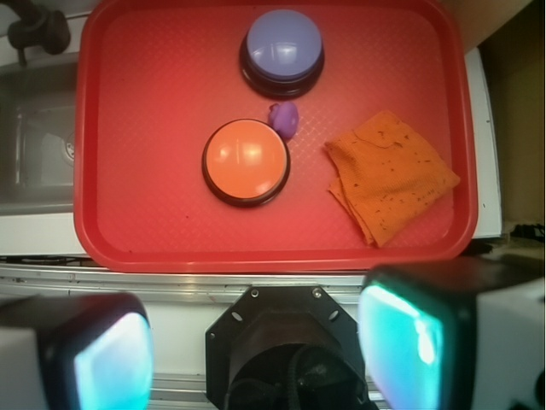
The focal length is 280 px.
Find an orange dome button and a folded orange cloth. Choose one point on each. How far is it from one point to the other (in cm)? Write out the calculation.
Orange dome button: pixel (245, 157), depth ≈ 25.4 cm
Folded orange cloth: pixel (389, 174), depth ≈ 25.6 cm
Difference across the image ≈ 13.3 cm
Depth difference = 25.6 - 25.4 = 0.2 cm
Distance = sqrt(difference across the image^2 + depth difference^2) = sqrt(13.3^2 + 0.2^2) = 13.3 cm
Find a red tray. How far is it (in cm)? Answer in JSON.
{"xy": [153, 230], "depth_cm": 28.1}
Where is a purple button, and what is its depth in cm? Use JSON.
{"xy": [283, 43], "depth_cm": 25.9}
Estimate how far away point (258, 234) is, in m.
0.282
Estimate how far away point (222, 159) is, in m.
0.255
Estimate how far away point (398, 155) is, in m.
0.261
